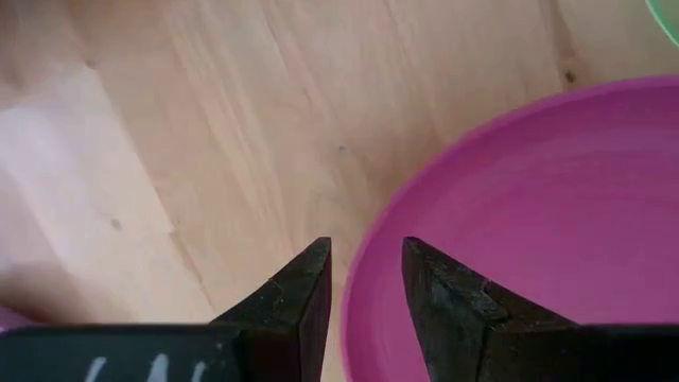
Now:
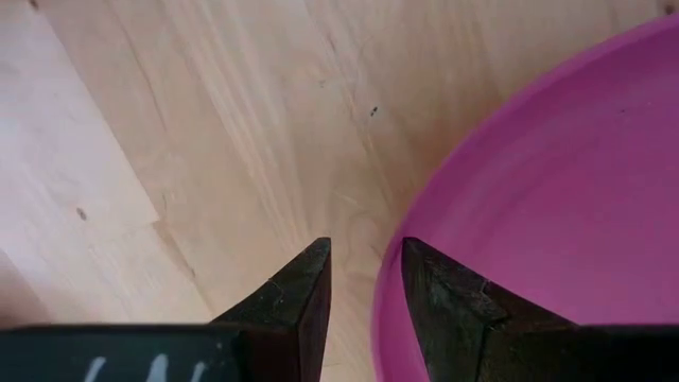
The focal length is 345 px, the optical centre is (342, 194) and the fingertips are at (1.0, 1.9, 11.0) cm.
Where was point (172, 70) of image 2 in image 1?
[188, 116]
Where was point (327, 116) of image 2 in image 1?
[304, 151]
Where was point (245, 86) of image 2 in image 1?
[242, 128]
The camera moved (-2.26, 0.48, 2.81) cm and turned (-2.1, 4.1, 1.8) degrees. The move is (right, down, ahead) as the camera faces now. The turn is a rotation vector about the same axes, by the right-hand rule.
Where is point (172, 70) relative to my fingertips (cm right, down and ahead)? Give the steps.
In image 1: (188, 116)
Lens distortion: small
With the camera's turn undone = (188, 116) rotated by (2.1, -4.1, -1.8) degrees = (153, 105)
Parallax in y = 105 - 70 = 35 px
Pixels from centre = 105 - 194 = -89 px
Depth = (focal length × move down - pixels from centre × move ahead) / parallax = (345 × 0.48 - (-89) × 2.81) / 35 = (165.6 - (-250.09)) / 35 = 415.69 / 35 = 11.9 cm
Right of the camera = (x - centre x) × depth / focal length = (172 - 342) × 11.9 / 345 = -5.9 cm
Down from the camera = (y - centre y) × depth / focal length = (70 - 194) × 11.9 / 345 = -4.3 cm
Offset = (right, down, depth) - fingertips = (-5.9, -4.3, 11.9) - (1.0, 1.9, 11.0) = (-6.9, -6.2, 0.9) cm
Is that point where the fingertips would close? no
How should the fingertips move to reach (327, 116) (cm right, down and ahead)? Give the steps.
In image 1: (304, 151)
Lens distortion: small
With the camera's turn undone = (304, 151) rotated by (2.1, -4.1, -1.8) degrees = (277, 139)
Parallax in x = 277 - 327 = -50 px
Pixels from centre = 277 - 342 = -65 px
Depth = (focal length × move right - pixels from centre × move ahead) / parallax = (345 × (-2.26) - (-65) × 2.81) / (-50) = (-779.7 - (-182.65)) / (-50) = -597.05 / (-50) = 11.9 cm
Right of the camera = (x - centre x) × depth / focal length = (327 - 342) × 11.9 / 345 = -0.5 cm
Down from the camera = (y - centre y) × depth / focal length = (116 - 194) × 11.9 / 345 = -2.7 cm
Offset = (right, down, depth) - fingertips = (-0.5, -2.7, 11.9) - (1.0, 1.9, 11.0) = (-1.5, -4.6, 0.9) cm
Is that point where the fingertips would close? no
